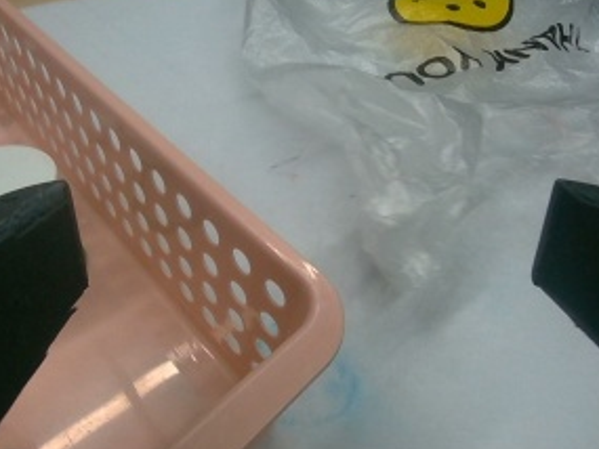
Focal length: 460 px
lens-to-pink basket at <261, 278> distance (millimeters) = 133
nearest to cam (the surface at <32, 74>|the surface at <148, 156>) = surface at <148, 156>
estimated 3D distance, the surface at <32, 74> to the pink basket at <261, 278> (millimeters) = 161
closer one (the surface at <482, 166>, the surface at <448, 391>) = surface at <448, 391>
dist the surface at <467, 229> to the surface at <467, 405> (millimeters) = 103
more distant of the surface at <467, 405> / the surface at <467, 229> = surface at <467, 229>
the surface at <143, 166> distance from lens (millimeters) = 160
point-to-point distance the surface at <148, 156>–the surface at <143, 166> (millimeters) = 8
